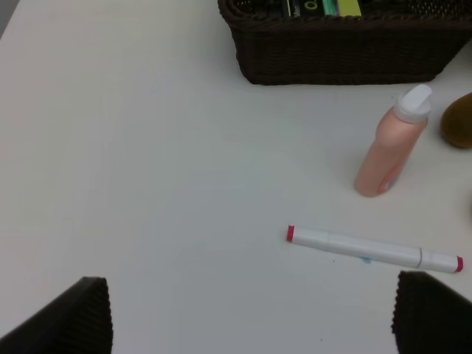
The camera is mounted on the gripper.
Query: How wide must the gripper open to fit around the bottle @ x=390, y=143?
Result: Approx. 0.038 m
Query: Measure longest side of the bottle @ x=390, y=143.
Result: Approx. 0.124 m
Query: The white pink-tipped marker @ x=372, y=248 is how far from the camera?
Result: Approx. 0.416 m
